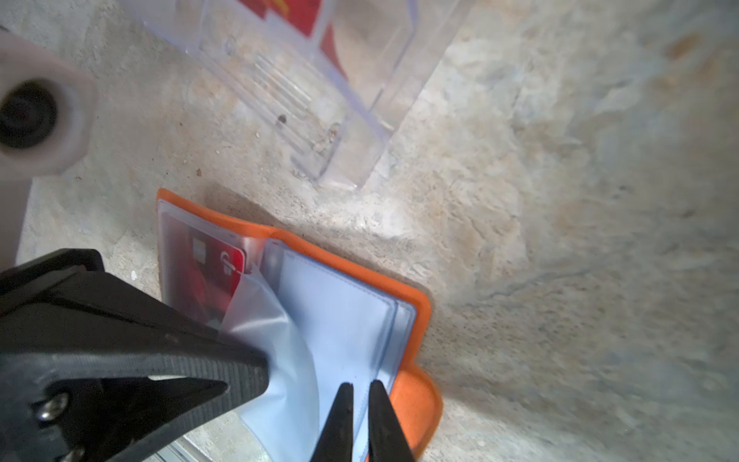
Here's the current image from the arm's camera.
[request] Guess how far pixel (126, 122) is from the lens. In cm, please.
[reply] 15.7
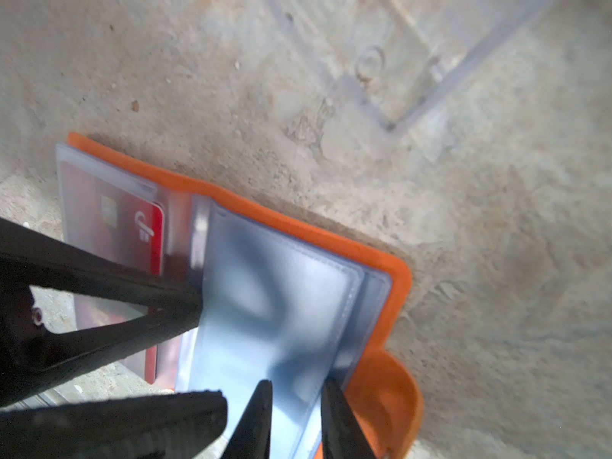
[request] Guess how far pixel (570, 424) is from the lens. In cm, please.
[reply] 7.4
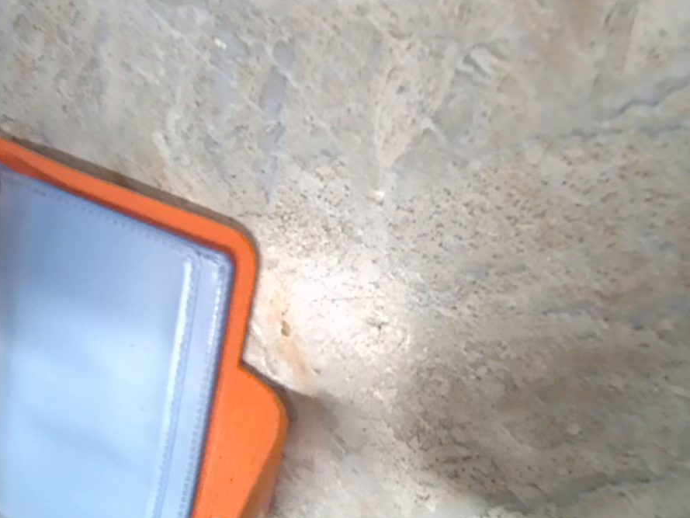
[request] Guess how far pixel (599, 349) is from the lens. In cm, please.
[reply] 9.8
